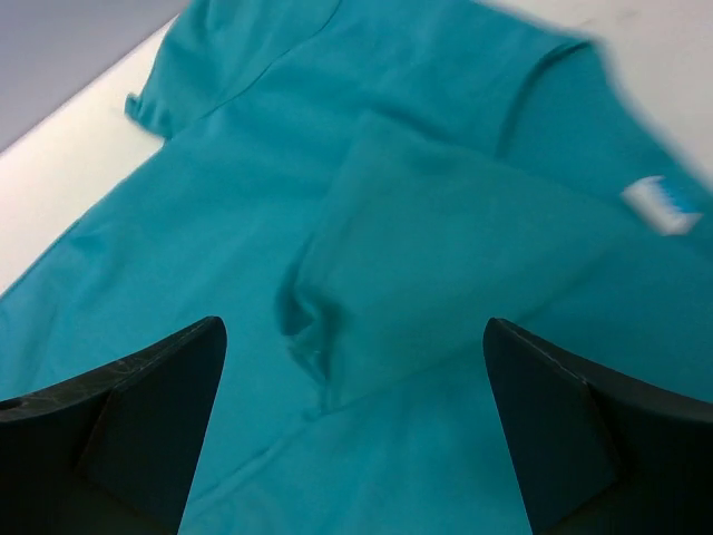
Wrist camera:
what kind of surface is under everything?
a flat off-white surface
Is the small white label near column 660, row 204 nearer to the point the photo was taken from than pixel column 382, row 198?
yep
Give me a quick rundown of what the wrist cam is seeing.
A crumpled teal piece of fabric, possibly a garment, is spread over a pale surface and fills most of the view. Two dark gripper fingers come in from the bottom corners, with nothing held between them. The image is a bit blurry, especially toward the right.
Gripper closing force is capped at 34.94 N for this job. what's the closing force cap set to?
34.94 N
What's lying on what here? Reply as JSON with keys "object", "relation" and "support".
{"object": "teal fabric", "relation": "on", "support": "pale flat surface"}
